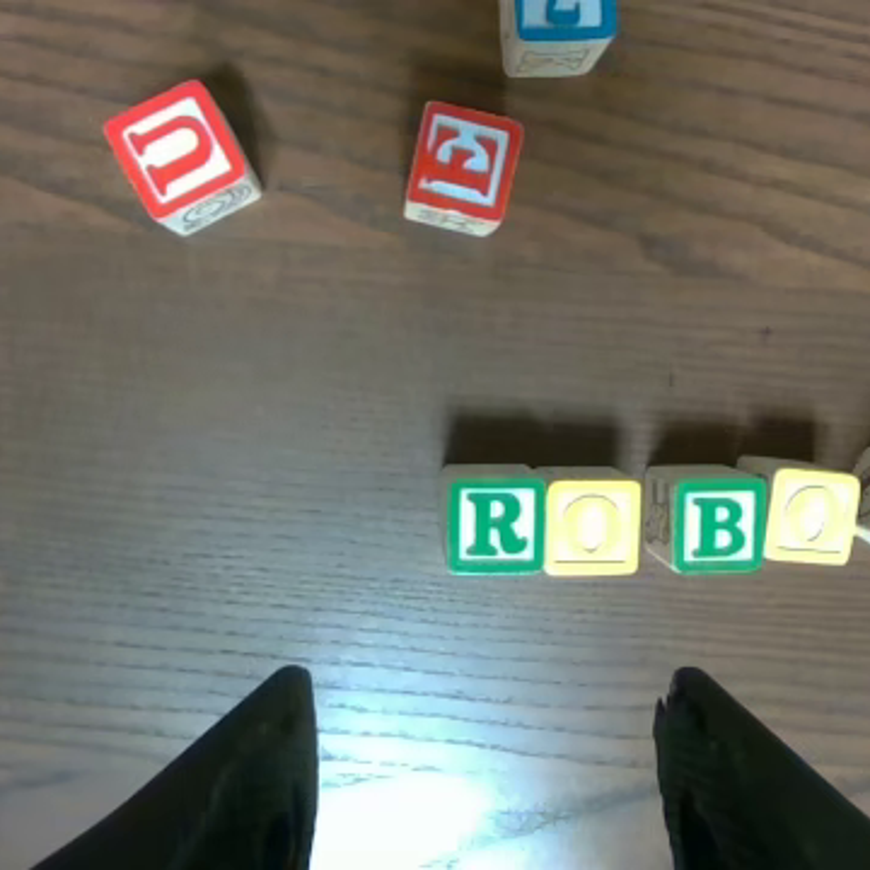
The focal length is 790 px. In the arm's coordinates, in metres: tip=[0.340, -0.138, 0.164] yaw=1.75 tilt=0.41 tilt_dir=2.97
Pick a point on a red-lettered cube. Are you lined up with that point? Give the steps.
Red-lettered cube: pixel (172, 136)
Spot straight below the gripper: (406, 497)
Gap right in the picture ≈ -0.066 m
Gap up in the picture ≈ 0.107 m
Picture right, in the arm's axes = (cos(yaw), sin(yaw)) = (cos(1.75), sin(1.75)) = (-0.178, 0.984)
Picture up, in the arm's axes = (-sin(yaw), cos(yaw)) = (-0.984, -0.178)
Move = gap right × picture right + gap up × picture up = -0.066 × (-0.178, 0.984) + 0.107 × (-0.984, -0.178) = (-0.094, -0.084) m
Target = tip + move = (0.340, -0.138) + (-0.094, -0.084) = (0.246, -0.222) m
Distance to move = √((-0.094)² + (-0.084)²) = 0.126 m
Lined up (within 0.02 m)? 0.126 ≥ 0.02, so no
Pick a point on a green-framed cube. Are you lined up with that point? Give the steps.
Green-framed cube: pixel (494, 494)
Spot straight below the gripper: (406, 497)
Gap right in the picture ≈ 0.025 m
Gap up in the picture ≈ 0.006 m
Picture right, in the arm's axes = (cos(yaw), sin(yaw)) = (cos(1.75), sin(1.75)) = (-0.178, 0.984)
Picture up, in the arm's axes = (-sin(yaw), cos(yaw)) = (-0.984, -0.178)
Move = gap right × picture right + gap up × picture up = 0.025 × (-0.178, 0.984) + 0.006 × (-0.984, -0.178) = (-0.010, 0.024) m
Target = tip + move = (0.340, -0.138) + (-0.010, 0.024) = (0.330, -0.114) m
Distance to move = √((-0.010)² + 0.024²) = 0.026 m
Lined up (within 0.02 m)? 0.026 ≥ 0.02, so no
